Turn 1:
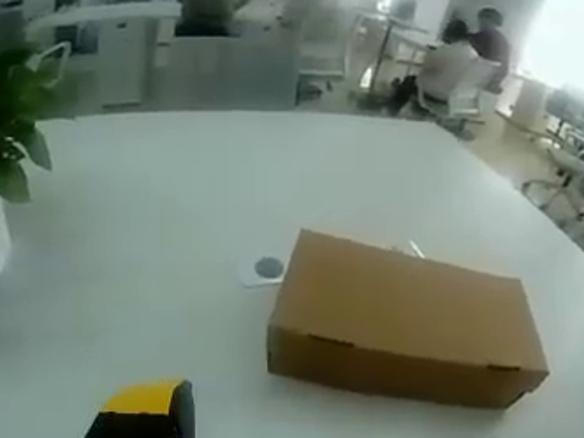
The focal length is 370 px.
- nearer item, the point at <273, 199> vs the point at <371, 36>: point at <273, 199>
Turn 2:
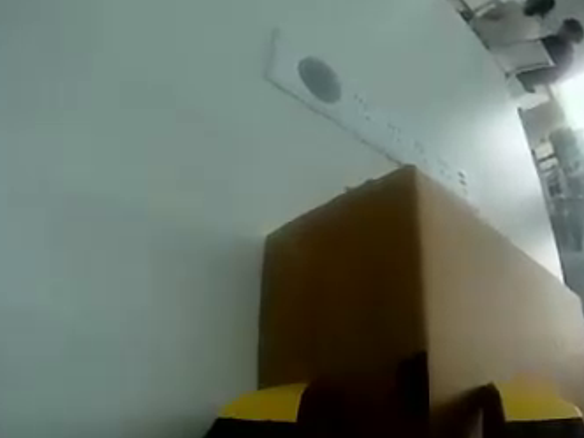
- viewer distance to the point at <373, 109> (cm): 31.2
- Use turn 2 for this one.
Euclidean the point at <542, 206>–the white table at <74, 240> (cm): 80.0
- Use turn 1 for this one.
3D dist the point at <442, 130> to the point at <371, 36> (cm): 310.0
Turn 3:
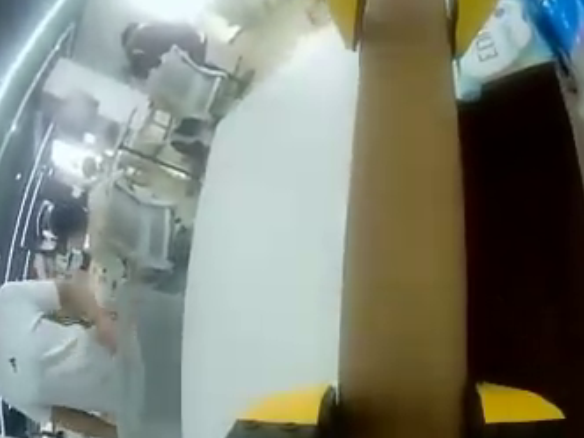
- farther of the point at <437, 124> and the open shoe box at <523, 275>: open shoe box at <523, 275>
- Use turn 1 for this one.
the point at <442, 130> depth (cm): 110.8
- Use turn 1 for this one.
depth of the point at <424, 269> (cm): 42.2
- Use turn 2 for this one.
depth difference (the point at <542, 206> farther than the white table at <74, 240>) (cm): 51.6
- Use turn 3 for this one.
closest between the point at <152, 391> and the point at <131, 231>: point at <152, 391>
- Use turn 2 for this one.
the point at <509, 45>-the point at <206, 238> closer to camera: point at <206, 238>
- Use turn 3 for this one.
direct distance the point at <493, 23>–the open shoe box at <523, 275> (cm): 24.1
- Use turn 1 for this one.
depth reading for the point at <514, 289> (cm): 40.7
